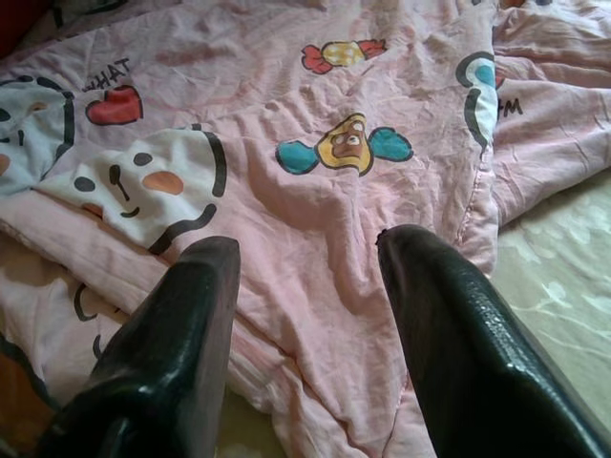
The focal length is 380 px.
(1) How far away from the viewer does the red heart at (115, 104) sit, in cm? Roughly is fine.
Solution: ~46 cm
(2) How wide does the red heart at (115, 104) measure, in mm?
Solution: ~64 mm
